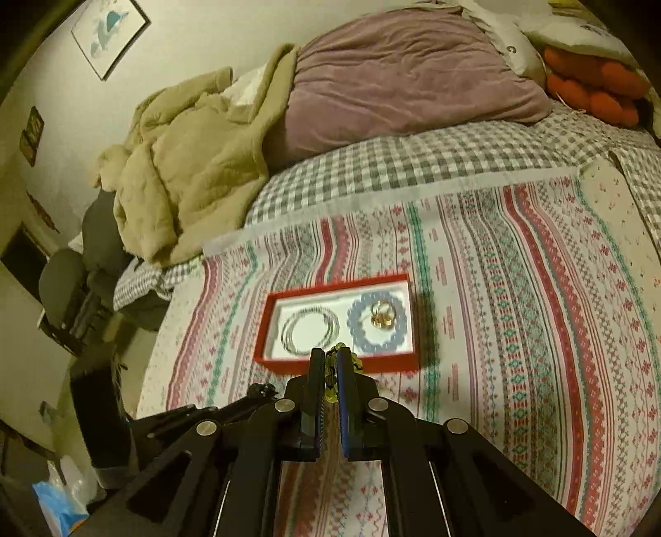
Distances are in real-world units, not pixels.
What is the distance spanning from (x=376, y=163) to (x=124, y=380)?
5.672ft

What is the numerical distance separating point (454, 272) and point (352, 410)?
0.272 meters

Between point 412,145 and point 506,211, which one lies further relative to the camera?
point 412,145

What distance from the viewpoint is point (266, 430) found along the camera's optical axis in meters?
0.063

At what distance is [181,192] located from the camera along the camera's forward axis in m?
0.652

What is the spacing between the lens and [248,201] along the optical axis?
54.3 centimetres

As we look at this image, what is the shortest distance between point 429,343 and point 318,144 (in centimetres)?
54.0

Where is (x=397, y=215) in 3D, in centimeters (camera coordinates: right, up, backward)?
(10.2, 11.8, -37.5)

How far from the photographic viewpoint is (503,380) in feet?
0.656

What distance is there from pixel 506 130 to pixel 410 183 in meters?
0.298

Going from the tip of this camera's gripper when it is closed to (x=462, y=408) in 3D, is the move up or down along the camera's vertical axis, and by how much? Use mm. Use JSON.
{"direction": "down", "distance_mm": 78}

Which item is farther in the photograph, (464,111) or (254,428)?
(464,111)

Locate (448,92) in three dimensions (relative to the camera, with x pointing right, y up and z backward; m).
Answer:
(0.279, 0.477, -0.425)

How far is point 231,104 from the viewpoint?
0.639 m

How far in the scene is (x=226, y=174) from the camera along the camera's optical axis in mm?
582

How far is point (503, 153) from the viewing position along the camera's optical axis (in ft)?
1.092

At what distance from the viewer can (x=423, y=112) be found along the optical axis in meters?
0.463

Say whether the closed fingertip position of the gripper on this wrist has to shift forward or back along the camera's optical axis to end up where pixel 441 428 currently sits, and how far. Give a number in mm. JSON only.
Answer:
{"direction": "back", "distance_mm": 64}

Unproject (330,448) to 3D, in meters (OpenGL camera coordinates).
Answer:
(-0.002, -0.169, -0.237)

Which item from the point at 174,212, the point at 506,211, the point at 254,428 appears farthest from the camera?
the point at 174,212

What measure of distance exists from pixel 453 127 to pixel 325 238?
41.7cm

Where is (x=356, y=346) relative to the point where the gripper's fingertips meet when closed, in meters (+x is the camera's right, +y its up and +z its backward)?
(0.024, -0.021, -0.130)

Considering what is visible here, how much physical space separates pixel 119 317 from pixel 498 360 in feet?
8.299

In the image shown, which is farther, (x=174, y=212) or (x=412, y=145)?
(x=174, y=212)

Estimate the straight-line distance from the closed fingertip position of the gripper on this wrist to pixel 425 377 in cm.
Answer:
16.1

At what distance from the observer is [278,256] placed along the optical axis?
1.512ft

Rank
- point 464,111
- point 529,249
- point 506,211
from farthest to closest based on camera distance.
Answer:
point 464,111, point 506,211, point 529,249
